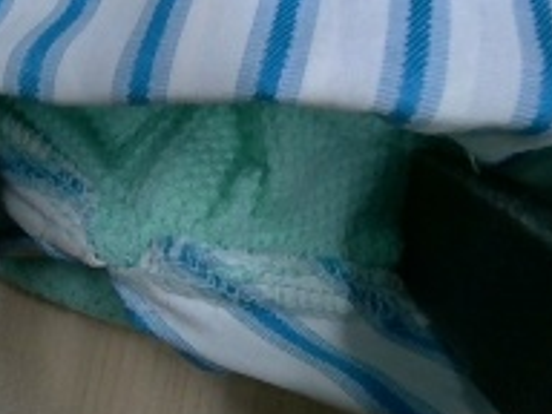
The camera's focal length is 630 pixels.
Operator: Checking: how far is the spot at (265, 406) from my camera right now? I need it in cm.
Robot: 11 cm.
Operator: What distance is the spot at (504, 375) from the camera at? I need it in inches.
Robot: 3 in.
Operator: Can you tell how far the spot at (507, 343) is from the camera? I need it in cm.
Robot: 8 cm.
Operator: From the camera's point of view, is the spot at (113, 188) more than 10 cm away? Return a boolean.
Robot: False
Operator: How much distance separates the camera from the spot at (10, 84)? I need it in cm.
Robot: 7 cm.
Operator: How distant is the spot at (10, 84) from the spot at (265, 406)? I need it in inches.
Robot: 3 in.
